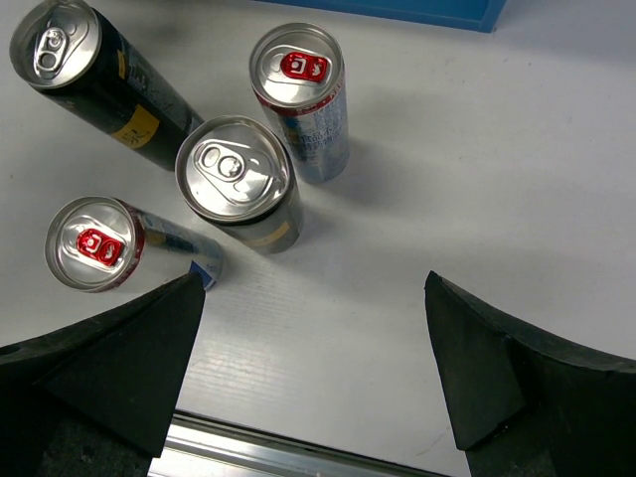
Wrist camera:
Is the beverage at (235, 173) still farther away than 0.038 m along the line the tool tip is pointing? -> Yes
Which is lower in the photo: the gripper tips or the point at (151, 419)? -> The point at (151, 419)
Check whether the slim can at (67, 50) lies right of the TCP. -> No
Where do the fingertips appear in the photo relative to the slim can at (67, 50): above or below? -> Below
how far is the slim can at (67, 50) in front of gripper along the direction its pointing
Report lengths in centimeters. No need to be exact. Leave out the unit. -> 13
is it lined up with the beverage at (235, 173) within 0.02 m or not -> No
